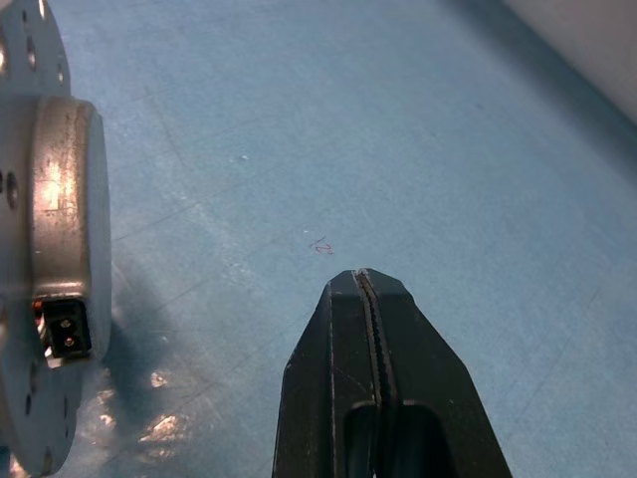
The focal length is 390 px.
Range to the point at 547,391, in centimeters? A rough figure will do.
It's 24 cm away.
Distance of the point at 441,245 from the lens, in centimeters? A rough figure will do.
28 cm from the camera.
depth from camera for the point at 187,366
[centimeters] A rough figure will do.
It's roughly 18 cm from the lens.
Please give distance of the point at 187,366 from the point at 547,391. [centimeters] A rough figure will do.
~22 cm
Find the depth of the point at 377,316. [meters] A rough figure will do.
I'd say 0.07 m.
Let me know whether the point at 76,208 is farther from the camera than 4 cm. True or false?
True.
